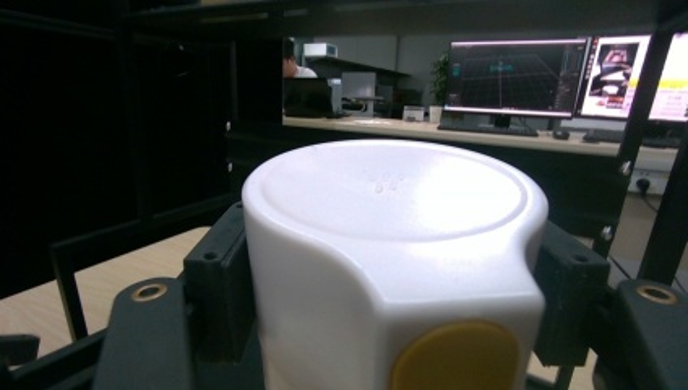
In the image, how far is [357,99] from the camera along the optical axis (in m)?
4.49

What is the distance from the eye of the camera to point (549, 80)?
1648 millimetres

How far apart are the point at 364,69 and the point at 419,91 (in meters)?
1.14

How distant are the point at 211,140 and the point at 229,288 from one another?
1579 millimetres

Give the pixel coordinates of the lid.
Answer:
[393, 213]

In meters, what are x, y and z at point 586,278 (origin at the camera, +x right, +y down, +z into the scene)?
(0.051, 0.017, 0.073)

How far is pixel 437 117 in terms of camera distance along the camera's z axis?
199.6cm

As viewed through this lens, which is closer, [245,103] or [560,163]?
[560,163]

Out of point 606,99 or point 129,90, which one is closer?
point 129,90

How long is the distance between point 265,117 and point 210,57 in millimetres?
318

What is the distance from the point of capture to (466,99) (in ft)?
5.95

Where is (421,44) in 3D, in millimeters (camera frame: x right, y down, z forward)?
(1294, -2510, 5807)

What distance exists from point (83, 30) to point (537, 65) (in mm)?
1829

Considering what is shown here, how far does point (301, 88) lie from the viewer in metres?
2.03

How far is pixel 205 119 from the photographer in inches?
58.65

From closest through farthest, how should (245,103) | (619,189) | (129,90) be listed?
(619,189) < (129,90) < (245,103)

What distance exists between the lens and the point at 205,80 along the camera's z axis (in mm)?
1446

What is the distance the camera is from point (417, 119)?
6.593 ft
